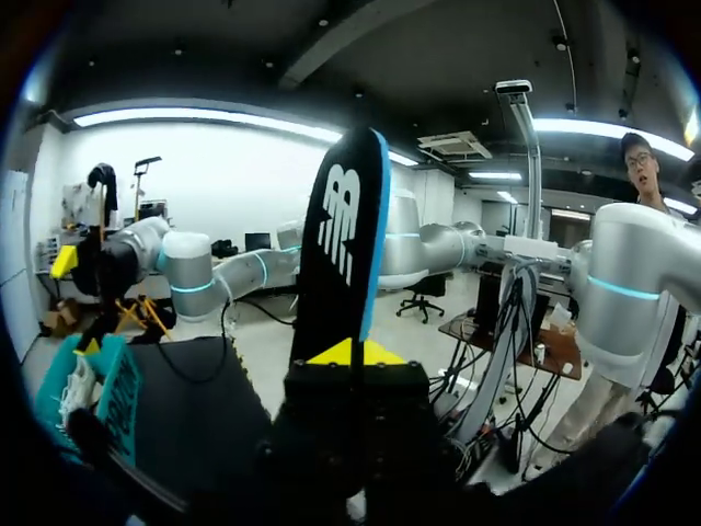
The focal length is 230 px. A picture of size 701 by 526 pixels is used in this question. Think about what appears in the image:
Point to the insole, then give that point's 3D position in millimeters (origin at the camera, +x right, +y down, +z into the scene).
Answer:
(345,241), at (-5, -10, 132)

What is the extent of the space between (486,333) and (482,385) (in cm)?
52.7

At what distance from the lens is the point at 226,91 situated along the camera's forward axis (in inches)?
76.85

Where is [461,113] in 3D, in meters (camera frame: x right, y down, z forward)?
(1.694, -2.296, 2.838)

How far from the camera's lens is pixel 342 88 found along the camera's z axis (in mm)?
2689

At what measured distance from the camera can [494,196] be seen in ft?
16.275

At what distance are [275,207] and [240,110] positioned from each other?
144.8cm

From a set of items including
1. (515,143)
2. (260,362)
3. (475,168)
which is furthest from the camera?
(475,168)

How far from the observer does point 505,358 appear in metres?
0.519

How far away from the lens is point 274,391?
145.2cm

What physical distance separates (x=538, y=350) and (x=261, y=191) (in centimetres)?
327.6

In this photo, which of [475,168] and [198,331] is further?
[475,168]

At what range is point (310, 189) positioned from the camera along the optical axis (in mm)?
3283

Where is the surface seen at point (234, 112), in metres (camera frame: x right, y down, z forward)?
(-1.458, -1.782, 2.118)

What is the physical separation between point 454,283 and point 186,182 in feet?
16.790

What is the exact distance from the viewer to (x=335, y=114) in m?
2.959

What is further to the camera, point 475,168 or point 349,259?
point 475,168

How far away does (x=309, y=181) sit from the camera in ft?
10.673
